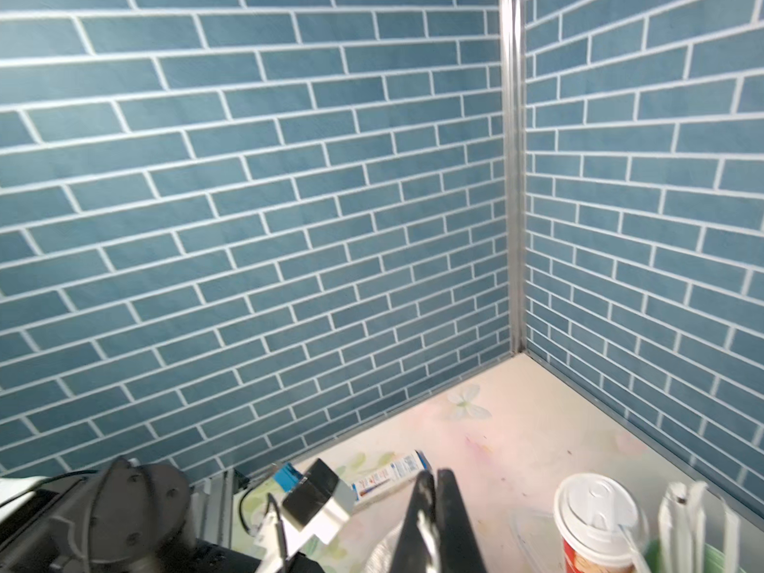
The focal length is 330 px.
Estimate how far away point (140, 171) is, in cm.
45.6
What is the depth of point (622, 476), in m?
0.56
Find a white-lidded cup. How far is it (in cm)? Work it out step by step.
Location: (594, 506)
Edges: (556, 525), (647, 525)
Size in pixels = 647 - 556 = 91 px
True size ≈ 9.3 cm
Distance from the camera = focal length * true size / size in pixels = 330 * 9.3 / 91 = 33.7 cm
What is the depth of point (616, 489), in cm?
36.5
